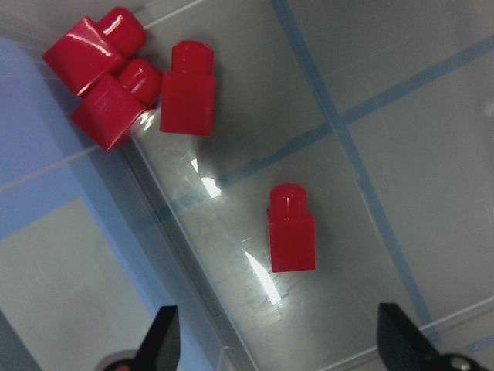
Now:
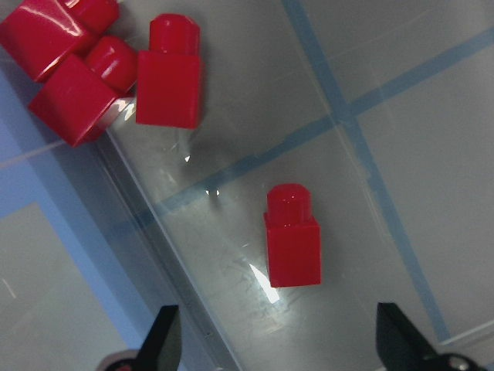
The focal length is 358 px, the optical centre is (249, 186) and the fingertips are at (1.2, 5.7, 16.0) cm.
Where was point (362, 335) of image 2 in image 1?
[353, 318]
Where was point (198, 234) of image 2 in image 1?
[209, 227]
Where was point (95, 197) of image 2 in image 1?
[123, 194]
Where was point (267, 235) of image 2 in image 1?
[269, 227]
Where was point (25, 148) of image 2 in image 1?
[66, 153]
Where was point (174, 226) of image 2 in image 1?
[188, 220]
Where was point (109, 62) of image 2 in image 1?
[138, 80]
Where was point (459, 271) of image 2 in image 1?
[439, 262]
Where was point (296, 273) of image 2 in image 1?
[294, 260]
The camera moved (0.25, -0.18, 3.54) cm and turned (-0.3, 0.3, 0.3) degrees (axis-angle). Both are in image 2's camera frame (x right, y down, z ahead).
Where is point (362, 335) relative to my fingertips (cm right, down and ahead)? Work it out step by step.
Same point in image 1: (353, 318)
Lens distortion: small
Without the rotation = (353, 318) rotated by (0.3, -0.3, -0.3) degrees = (351, 315)
Parallax in y = 315 - 335 = -20 px
Pixels from centre = 315 - 186 = 129 px
Depth = (focal length × move down - pixels from centre × move ahead) / parallax = (358 × (-0.18) - 129 × 3.54) / (-20) = (-64.44 - 456.66) / (-20) = -521.1 / (-20) = 26.1 cm
Right of the camera = (x - centre x) × depth / focal length = (362 - 249) × 26.1 / 358 = 8.2 cm
Down from the camera = (y - centre y) × depth / focal length = (335 - 186) × 26.1 / 358 = 10.9 cm
Offset = (right, down, depth) - fingertips = (8.2, 10.9, 26.1) - (1.2, 5.7, 16.0) = (7.0, 5.2, 10.1) cm
If I closed now, would that point be between the fingertips? no
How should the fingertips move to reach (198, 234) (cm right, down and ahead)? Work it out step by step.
Same point in image 1: (209, 227)
Lens distortion: small
Without the rotation = (209, 227) rotated by (0.3, -0.3, -0.3) degrees = (207, 225)
Parallax in x = 207 - 198 = 9 px, too small to triangulate
Depth ≈ 24.1 cm
Right of the camera = (x - centre x) × depth / focal length = (198 - 249) × 24.1 / 358 = -3.4 cm
Down from the camera = (y - centre y) × depth / focal length = (234 - 186) × 24.1 / 358 = 3.2 cm
Offset = (right, down, depth) - fingertips = (-3.4, 3.2, 24.1) - (1.2, 5.7, 16.0) = (-4.6, -2.5, 8.1) cm
If I closed now, would that point be between the fingertips? no
